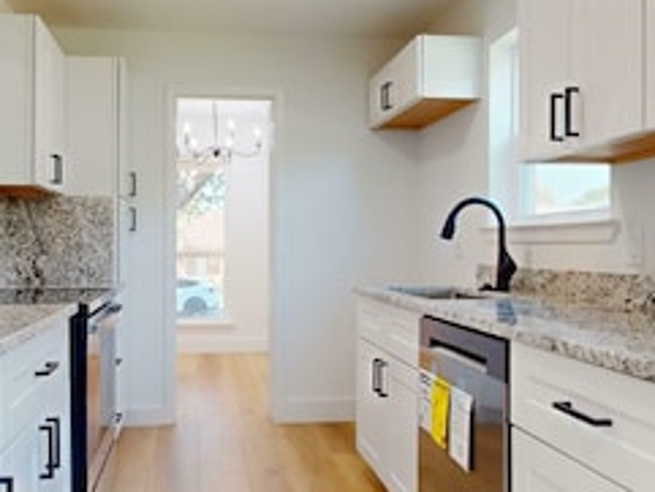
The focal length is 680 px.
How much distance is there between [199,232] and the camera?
23.0 feet

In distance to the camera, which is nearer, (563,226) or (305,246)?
(563,226)

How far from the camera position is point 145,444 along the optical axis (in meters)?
3.54

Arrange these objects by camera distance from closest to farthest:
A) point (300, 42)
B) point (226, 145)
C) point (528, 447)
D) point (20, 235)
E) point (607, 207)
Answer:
point (528, 447)
point (607, 207)
point (20, 235)
point (300, 42)
point (226, 145)

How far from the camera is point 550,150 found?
2212 millimetres

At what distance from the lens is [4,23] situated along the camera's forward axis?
2.76m

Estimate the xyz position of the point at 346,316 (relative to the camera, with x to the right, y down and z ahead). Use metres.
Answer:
(0.09, 0.43, 4.17)

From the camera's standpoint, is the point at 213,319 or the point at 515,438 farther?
the point at 213,319

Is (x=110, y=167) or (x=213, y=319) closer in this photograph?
(x=110, y=167)

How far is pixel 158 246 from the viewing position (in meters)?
3.92

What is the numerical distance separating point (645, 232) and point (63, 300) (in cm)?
197

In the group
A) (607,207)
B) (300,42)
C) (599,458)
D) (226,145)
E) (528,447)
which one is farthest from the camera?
(226,145)

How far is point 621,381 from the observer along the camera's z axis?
131 cm

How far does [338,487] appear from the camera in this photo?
119 inches

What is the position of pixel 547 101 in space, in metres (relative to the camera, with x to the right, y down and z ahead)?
(0.67, -0.45, 2.20)

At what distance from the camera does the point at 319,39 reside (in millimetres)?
4132

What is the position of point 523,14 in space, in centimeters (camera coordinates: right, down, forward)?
(63, -77, 235)

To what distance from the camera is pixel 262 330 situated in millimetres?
6806

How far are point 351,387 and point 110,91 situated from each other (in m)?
2.25

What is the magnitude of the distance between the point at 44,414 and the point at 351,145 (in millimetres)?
2788

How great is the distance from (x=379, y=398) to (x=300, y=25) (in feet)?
7.24

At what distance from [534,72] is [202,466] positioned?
229 centimetres

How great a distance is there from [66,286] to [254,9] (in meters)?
1.78
